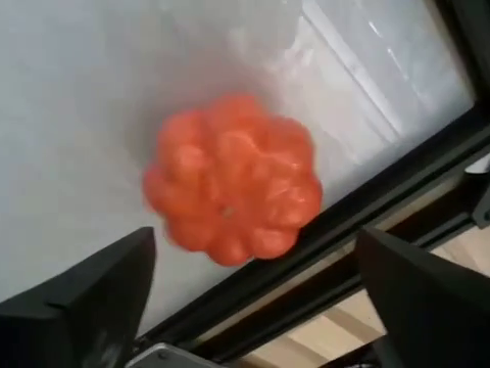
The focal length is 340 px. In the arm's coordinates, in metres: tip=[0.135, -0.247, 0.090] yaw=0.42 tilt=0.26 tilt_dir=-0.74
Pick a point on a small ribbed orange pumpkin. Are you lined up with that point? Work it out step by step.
Small ribbed orange pumpkin: pixel (234, 178)
Spot straight below the gripper: (244, 190)
Gap right in the image ≈ -0.003 m
Gap up in the image ≈ 0.005 m
Image right, in the arm's axes = (cos(yaw), sin(yaw)) = (cos(0.42), sin(0.42)) = (0.913, 0.408)
Image up, in the arm's axes = (-sin(yaw), cos(yaw)) = (-0.408, 0.913)
Move = gap right × image right + gap up × image up = -0.003 × (0.913, 0.408) + 0.005 × (-0.408, 0.913) = (-0.005, 0.003) m
Target = tip + move = (0.135, -0.247) + (-0.005, 0.003) = (0.130, -0.244) m
Length of the move = √((-0.005)² + 0.003²) = 0.006 m
Lined up (within 0.02 m)? 0.006 < 0.02, so yes
